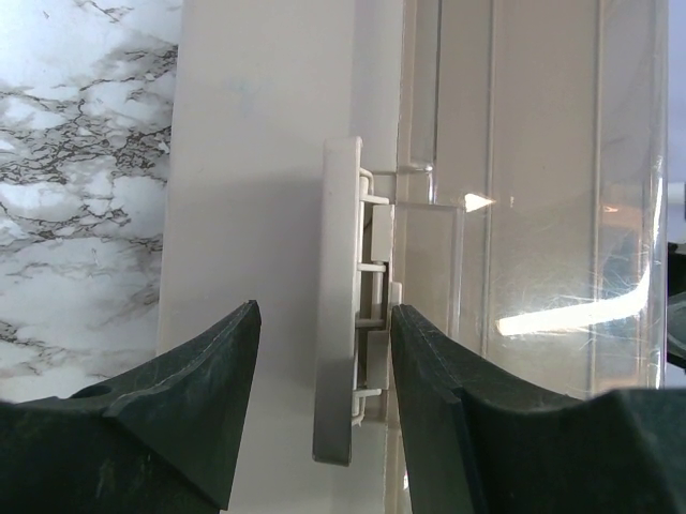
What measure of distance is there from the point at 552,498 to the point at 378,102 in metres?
0.142

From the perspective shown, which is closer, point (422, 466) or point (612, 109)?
point (422, 466)

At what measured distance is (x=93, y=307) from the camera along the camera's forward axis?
259 millimetres

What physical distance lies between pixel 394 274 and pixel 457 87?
0.080m

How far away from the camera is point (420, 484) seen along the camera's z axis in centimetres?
10.0

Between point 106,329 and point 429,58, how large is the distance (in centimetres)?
24.3

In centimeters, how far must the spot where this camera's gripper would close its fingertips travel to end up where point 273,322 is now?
2.8

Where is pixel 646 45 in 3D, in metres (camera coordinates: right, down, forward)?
(0.125, -0.090, 0.173)

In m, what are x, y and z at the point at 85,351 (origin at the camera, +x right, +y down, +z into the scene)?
(-0.160, 0.055, 0.255)

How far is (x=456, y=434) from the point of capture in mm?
69

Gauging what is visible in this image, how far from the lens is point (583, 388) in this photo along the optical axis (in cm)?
17.1

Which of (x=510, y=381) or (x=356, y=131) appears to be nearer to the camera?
(x=510, y=381)

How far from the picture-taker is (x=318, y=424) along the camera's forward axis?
115 mm

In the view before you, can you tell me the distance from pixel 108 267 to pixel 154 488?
233 millimetres

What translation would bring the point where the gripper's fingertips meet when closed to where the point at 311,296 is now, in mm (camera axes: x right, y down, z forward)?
(-7, -6, 15)

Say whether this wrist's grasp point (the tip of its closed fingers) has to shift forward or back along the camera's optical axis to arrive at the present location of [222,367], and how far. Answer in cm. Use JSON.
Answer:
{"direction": "back", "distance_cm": 4.5}

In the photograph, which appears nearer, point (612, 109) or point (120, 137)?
point (612, 109)

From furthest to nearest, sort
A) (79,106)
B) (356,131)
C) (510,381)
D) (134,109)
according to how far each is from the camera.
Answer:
(134,109)
(79,106)
(356,131)
(510,381)

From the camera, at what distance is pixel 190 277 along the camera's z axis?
7.02 inches

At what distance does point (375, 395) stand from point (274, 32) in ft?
0.496

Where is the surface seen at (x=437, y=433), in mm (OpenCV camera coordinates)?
(18, 34, 82)

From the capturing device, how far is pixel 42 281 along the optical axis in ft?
0.786

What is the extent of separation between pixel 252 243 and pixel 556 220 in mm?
126

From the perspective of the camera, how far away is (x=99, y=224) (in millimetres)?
261

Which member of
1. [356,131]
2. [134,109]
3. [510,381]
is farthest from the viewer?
[134,109]

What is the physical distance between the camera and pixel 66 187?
0.249m

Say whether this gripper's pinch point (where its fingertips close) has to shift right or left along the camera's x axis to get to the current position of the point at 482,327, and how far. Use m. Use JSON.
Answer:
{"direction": "right", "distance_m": 0.062}
